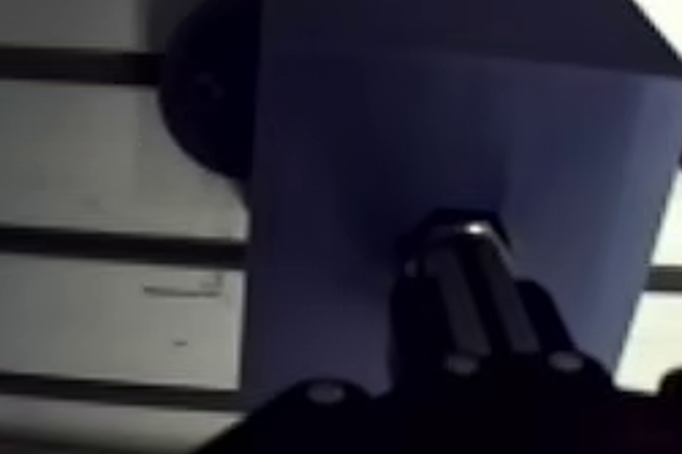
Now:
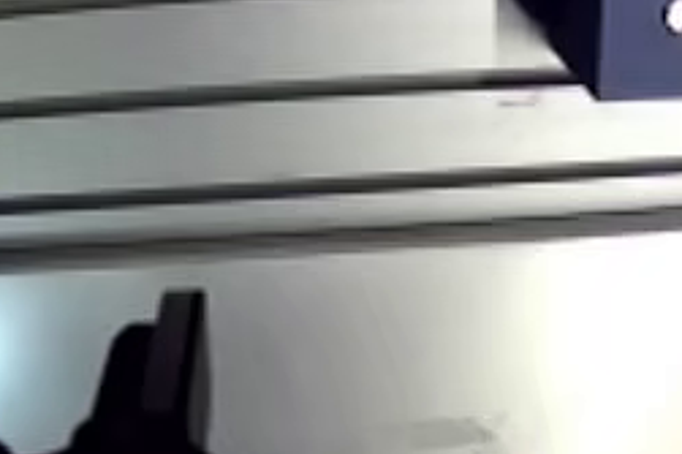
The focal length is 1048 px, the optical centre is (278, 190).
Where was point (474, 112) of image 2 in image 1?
[100, 295]
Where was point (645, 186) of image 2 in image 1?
hidden
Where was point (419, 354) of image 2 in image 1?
out of view
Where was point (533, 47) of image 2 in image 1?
[211, 201]
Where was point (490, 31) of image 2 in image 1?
[127, 165]
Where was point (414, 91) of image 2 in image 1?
out of view
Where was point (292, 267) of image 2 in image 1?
out of view
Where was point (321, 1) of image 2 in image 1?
out of view
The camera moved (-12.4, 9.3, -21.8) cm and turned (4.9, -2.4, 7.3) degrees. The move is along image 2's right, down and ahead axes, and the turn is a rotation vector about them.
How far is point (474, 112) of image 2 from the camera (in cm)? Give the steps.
In image 1: (100, 295)
Lens distortion: small
Without the rotation = (100, 295) rotated by (-4.9, 2.4, -7.3) degrees = (163, 405)
Parallax in x = 163 - 474 = -311 px
Pixels from centre = 163 - 278 = -115 px
Depth = (focal length * move right - pixels from centre * move ahead) / parallax = (1048 * (-12.4) - (-115) * (-21.8)) / (-311) = (-12995.2 - 2507) / (-311) = -15502.2 / (-311) = 49.8 cm
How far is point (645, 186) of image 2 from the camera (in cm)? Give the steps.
In image 1: hidden, so can't triangulate
Depth: about 51.1 cm
